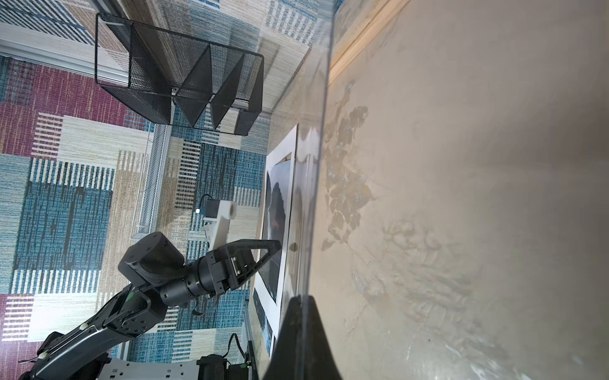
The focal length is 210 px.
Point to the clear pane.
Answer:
(310, 139)

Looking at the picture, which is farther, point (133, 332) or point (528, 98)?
point (133, 332)

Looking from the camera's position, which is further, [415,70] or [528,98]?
[415,70]

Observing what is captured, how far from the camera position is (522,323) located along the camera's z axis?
9.5cm

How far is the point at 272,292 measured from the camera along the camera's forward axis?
0.482m

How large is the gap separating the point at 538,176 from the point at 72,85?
3.580 ft

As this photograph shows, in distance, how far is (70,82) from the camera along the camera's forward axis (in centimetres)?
69.5

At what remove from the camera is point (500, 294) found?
10.4 cm

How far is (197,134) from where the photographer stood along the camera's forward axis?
822 millimetres

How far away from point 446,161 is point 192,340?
3.385 feet

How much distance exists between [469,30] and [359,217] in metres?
0.154

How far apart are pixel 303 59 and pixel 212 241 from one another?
16.89 inches

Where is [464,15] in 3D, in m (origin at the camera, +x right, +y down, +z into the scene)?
(0.105, -0.104, 0.137)

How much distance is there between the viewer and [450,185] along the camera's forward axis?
0.437 ft

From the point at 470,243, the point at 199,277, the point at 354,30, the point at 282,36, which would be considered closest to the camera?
the point at 470,243

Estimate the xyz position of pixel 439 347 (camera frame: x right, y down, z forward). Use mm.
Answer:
(83, 90, 128)

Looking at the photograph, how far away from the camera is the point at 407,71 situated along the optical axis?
0.583 ft

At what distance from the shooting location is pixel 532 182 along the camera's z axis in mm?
97
